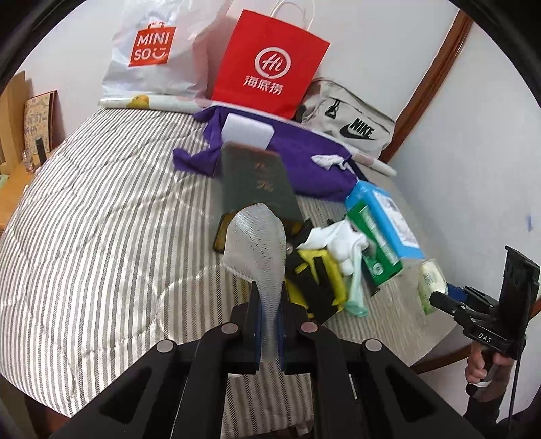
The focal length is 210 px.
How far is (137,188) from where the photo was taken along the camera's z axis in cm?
21.4

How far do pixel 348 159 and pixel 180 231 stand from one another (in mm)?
430

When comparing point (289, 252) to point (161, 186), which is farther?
point (161, 186)

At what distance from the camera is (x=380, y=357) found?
55mm

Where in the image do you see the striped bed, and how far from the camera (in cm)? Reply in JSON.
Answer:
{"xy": [101, 236], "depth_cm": 16.1}

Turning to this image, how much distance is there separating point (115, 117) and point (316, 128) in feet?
1.63

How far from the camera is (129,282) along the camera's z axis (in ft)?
0.50

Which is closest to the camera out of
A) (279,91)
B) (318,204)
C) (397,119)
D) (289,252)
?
(289,252)

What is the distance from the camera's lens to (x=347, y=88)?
0.45 m

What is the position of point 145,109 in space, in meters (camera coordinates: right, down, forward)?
(-0.260, -0.267, 0.328)

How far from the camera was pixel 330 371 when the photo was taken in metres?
0.05

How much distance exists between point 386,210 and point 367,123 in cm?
37.7

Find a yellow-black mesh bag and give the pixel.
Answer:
(318, 280)

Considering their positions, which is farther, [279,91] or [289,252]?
[279,91]

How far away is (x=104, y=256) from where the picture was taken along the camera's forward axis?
15.2 centimetres

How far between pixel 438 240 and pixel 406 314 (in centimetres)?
50.6

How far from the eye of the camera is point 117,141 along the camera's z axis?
9.81 inches

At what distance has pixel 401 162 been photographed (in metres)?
0.70

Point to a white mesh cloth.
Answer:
(257,243)

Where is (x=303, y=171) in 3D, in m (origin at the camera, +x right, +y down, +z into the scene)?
(0.066, -0.116, 0.362)

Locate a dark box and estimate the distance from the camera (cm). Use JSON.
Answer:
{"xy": [257, 182], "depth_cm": 19.5}
